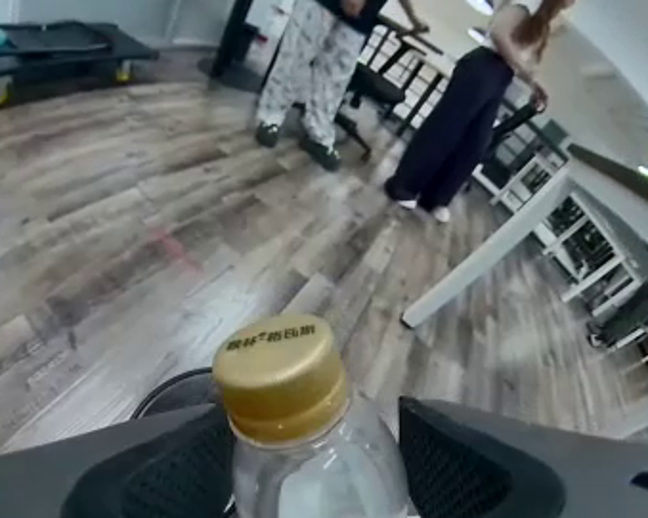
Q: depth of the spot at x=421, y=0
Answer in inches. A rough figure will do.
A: It's 180 in away.
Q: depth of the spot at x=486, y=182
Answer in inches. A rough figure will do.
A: It's 129 in away.
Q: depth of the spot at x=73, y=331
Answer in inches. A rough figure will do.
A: It's 19 in away.
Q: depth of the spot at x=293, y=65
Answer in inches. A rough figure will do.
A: It's 46 in away.
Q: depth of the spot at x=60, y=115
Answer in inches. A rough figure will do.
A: It's 32 in away.
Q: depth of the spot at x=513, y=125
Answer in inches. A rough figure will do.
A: It's 85 in away.
